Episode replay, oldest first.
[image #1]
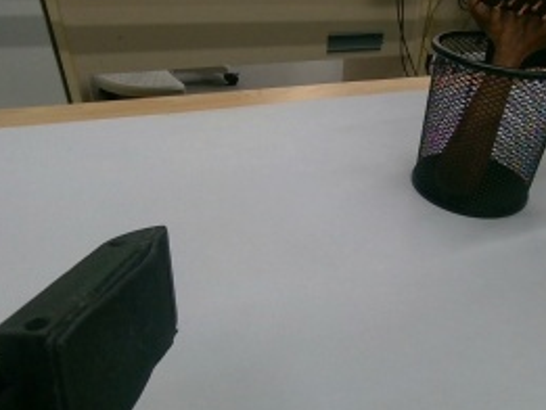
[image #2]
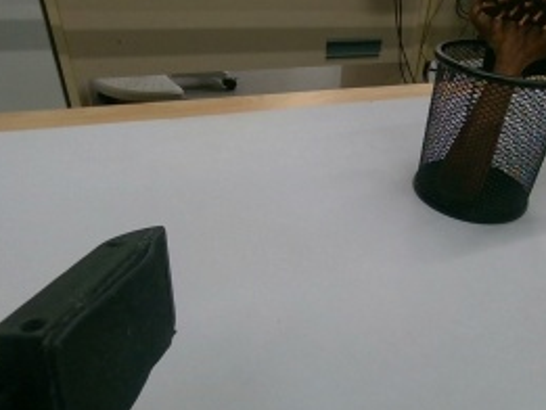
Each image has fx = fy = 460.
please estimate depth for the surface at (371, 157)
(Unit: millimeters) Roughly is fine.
Roughly 366 mm.
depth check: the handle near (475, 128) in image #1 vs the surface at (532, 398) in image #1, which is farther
The handle near (475, 128) in image #1.
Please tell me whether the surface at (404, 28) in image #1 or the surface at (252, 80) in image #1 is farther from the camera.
The surface at (252, 80) in image #1.
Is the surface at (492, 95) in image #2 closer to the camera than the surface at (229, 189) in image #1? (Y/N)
Y.
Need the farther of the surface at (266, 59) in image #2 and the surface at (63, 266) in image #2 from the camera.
The surface at (266, 59) in image #2.
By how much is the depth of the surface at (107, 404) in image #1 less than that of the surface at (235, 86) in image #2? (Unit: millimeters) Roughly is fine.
2120 mm.
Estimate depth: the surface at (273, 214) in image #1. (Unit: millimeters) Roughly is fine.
Roughly 290 mm.
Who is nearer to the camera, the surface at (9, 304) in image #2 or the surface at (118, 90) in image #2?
The surface at (9, 304) in image #2.
